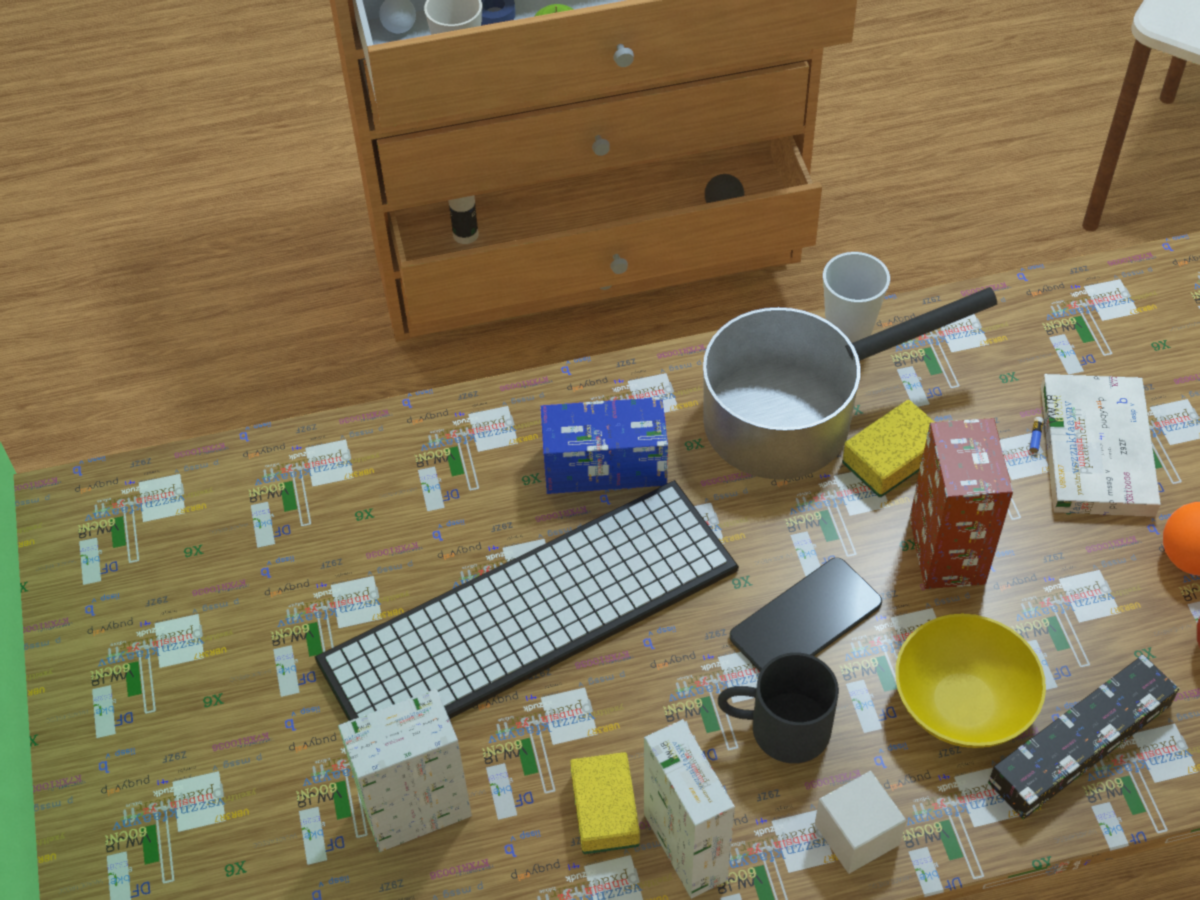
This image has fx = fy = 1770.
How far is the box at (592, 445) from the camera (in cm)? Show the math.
Real span ≈ 13.4 cm
Edges: (543, 449), (667, 440)
Span in the image = √((667 − 543)² + (449 − 440)²) = 124 px
Distance from the camera = focal length × real span ÷ span in the image = 1770 × 13.4 ÷ 124 = 191.3 cm
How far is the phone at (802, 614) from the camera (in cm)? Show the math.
Real span ≈ 7.4 cm
Edges: (786, 591), (826, 647)
Span in the image = √((826 − 786)² + (647 − 591)²) = 69 px
Distance from the camera = focal length × real span ÷ span in the image = 1770 × 7.4 ÷ 69 = 189.8 cm
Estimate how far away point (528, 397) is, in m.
2.028
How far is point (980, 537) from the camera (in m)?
1.792
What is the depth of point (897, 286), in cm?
309.5
